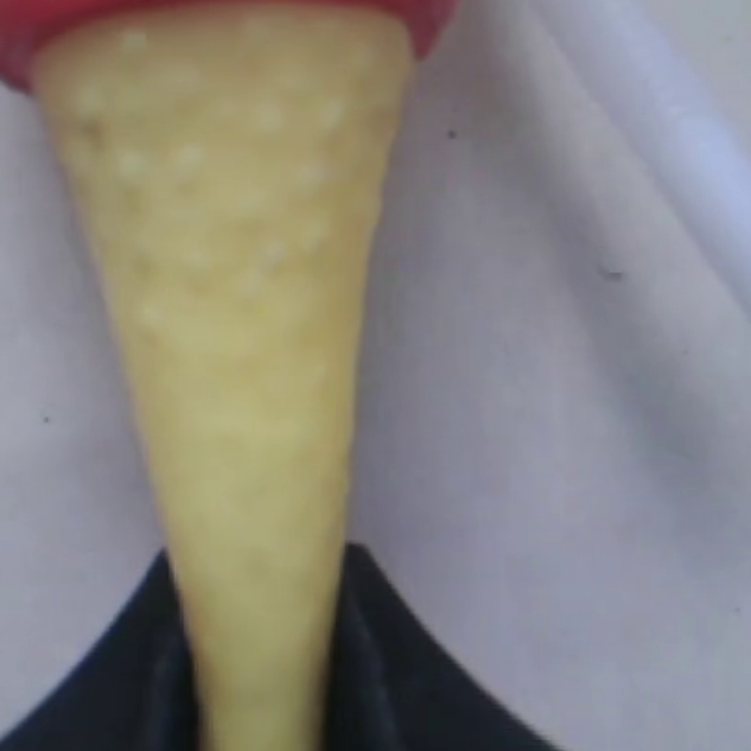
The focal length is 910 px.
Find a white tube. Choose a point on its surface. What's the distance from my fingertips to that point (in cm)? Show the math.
Where the fingertips would meet: pixel (258, 610), depth ≈ 12.0 cm
White tube: pixel (655, 99), depth ≈ 16.4 cm
Ahead = object depth - fingertip depth = 16.4 - 12.0 = 4.4 cm
Right of the fingertips ≈ 7.1 cm
Down from the fingertips ≈ -8.0 cm
Straight-line distance = sqrt(ahead^2 + right^2 + down^2) = sqrt(4.4^2 + 7.1^2 + (-8.0)^2) = 11.6 cm
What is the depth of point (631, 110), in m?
0.163
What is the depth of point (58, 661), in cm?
14.8
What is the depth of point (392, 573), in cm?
15.6
